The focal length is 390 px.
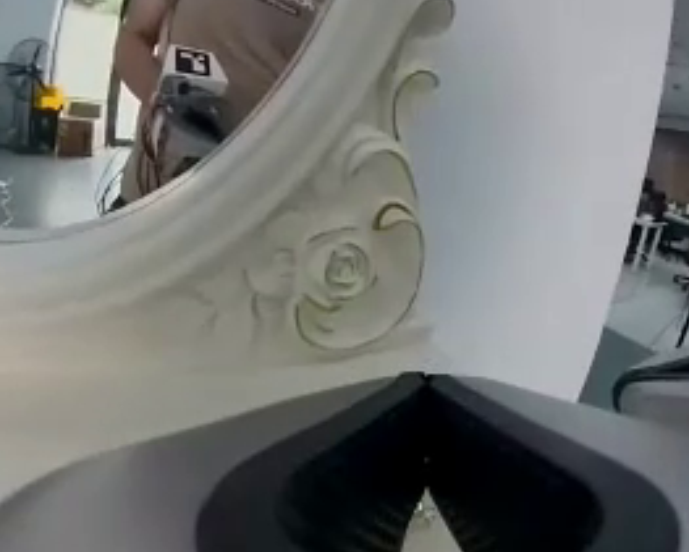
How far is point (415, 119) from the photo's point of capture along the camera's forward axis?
11.66 inches

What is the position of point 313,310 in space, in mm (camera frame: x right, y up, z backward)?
(-25, -28, -326)

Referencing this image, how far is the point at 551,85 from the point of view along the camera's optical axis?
365mm

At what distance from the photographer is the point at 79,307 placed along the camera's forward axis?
0.252 meters

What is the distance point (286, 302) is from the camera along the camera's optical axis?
31.9 centimetres

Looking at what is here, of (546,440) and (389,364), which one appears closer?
(546,440)

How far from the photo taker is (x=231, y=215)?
263 millimetres

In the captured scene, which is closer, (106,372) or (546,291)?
(106,372)

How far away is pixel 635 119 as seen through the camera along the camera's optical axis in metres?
0.496

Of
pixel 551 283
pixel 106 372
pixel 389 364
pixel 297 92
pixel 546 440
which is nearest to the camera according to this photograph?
pixel 546 440

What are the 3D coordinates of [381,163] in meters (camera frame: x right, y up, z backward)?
(0.027, 0.086, -0.294)

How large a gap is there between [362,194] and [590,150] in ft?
1.217

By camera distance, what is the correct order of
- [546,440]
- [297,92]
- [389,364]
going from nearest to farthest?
[546,440] → [297,92] → [389,364]

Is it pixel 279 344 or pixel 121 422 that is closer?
pixel 121 422

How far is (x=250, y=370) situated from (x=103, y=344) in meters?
0.114

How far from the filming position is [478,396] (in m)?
0.100

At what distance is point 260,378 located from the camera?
1.105 feet

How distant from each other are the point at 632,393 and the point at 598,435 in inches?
5.27

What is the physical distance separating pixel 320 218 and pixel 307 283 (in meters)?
0.050

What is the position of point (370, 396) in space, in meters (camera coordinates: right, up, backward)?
(0.006, -0.032, -0.105)

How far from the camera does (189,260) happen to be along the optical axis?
10.46 inches

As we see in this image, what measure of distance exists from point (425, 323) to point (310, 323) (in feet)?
0.403

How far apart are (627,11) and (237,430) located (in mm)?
656
